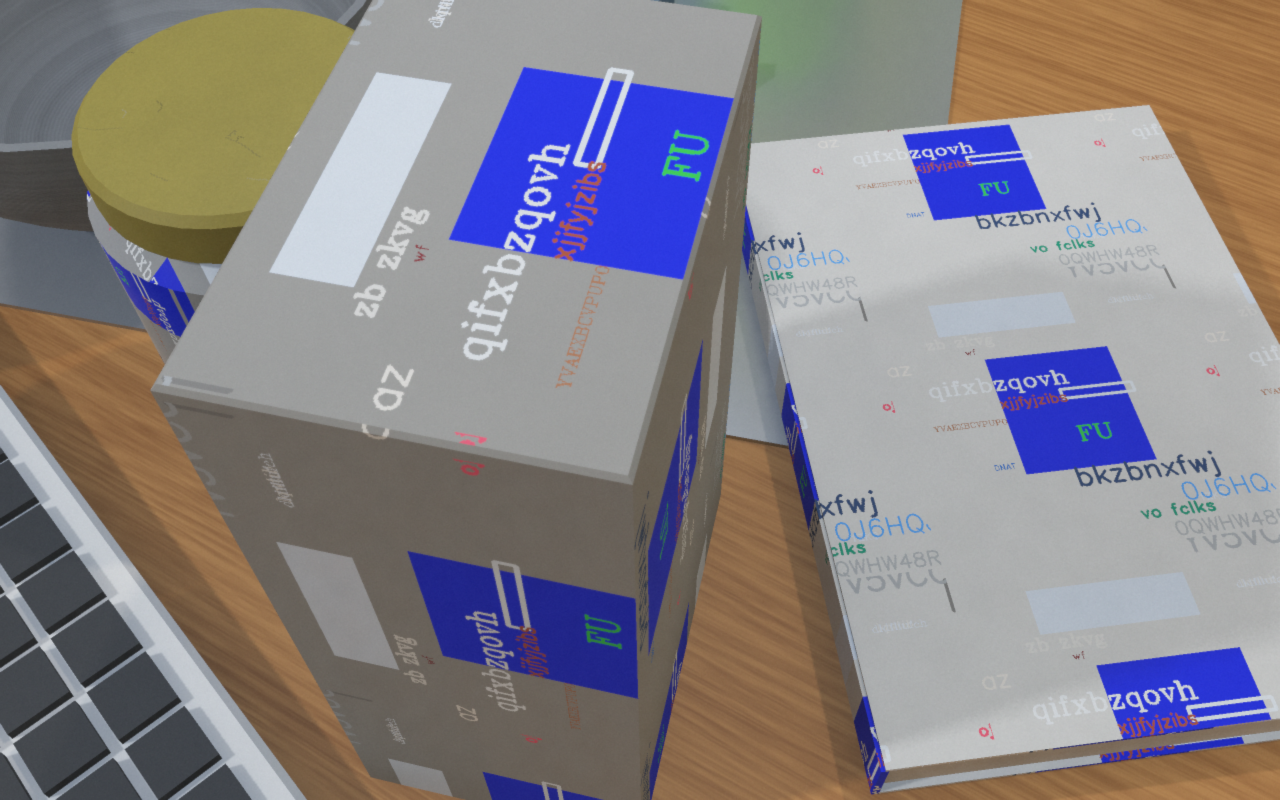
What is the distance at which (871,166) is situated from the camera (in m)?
0.40

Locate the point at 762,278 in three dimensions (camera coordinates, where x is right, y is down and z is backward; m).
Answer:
(0.037, -0.037, -0.374)

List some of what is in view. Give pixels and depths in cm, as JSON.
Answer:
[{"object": "box", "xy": [488, 382], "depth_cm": 17.0}]

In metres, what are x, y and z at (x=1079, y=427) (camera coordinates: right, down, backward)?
(0.121, 0.008, -0.340)

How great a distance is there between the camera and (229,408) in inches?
6.69

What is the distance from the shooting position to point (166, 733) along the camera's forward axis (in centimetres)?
29.3

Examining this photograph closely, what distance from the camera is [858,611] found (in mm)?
309

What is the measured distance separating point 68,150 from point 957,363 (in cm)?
25.0

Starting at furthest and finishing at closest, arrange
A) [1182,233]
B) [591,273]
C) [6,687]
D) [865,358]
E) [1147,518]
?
[1182,233] → [865,358] → [1147,518] → [6,687] → [591,273]

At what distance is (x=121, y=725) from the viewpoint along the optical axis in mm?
294

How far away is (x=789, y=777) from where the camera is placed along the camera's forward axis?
0.998ft

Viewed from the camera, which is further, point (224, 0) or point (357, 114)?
point (224, 0)

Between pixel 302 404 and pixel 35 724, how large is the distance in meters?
0.18

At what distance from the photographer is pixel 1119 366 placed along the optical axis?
0.35 meters

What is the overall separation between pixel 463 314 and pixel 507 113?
43 millimetres

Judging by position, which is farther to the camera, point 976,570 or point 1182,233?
point 1182,233

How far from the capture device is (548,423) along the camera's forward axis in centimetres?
16.6

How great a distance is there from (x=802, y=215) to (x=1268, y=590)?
0.556 feet
